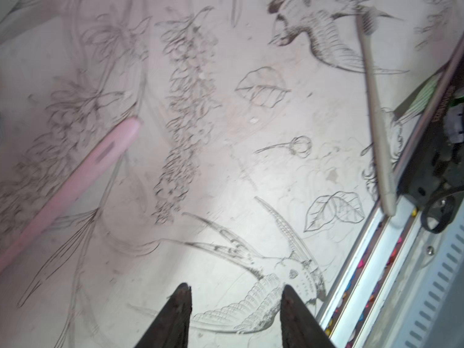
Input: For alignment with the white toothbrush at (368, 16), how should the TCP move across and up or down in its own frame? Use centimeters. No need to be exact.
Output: Right 13 centimeters; up 13 centimeters
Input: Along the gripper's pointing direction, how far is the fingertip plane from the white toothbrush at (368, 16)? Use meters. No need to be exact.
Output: Approx. 0.19 meters
